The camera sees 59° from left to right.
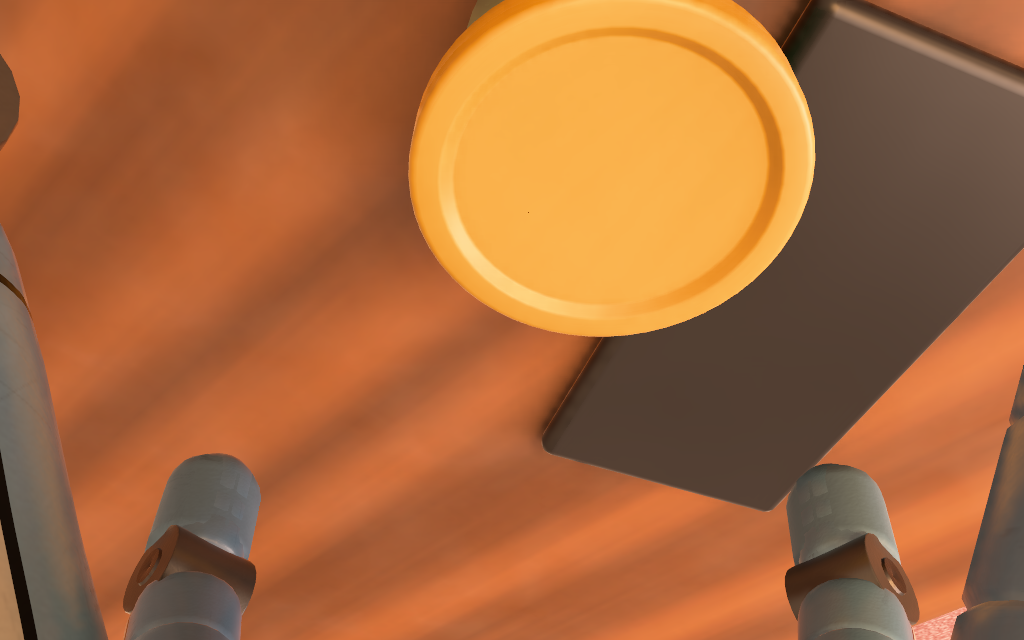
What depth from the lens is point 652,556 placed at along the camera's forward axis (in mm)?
293

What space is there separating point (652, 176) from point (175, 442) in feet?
0.583

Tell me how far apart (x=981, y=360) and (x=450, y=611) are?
19.1 cm

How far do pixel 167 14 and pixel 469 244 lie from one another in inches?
3.14

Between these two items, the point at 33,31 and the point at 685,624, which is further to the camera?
the point at 685,624

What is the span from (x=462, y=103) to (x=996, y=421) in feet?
0.626

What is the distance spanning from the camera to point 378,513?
0.923 ft

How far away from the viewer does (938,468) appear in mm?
261

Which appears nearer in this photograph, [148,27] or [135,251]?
[148,27]

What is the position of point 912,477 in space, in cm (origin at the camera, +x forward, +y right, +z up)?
(26.4, 11.8, -4.6)

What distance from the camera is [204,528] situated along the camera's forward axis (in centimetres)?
16.0

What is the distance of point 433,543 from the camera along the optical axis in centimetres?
29.1

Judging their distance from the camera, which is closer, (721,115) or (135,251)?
(721,115)

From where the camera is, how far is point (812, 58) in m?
0.171

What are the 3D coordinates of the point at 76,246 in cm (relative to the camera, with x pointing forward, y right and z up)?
(21.4, -10.4, 1.8)

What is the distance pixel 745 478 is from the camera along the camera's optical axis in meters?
0.254

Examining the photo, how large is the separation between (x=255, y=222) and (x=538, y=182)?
9.0cm

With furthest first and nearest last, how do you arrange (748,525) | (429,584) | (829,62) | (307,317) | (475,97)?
(429,584)
(748,525)
(307,317)
(829,62)
(475,97)

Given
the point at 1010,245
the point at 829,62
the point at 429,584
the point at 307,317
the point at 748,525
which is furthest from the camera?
the point at 429,584

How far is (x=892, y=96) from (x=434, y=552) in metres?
0.196

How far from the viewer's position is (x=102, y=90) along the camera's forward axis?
0.187 m

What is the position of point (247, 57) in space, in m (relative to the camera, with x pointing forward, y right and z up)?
(0.181, -0.053, 0.053)

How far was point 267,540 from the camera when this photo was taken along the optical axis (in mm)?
292
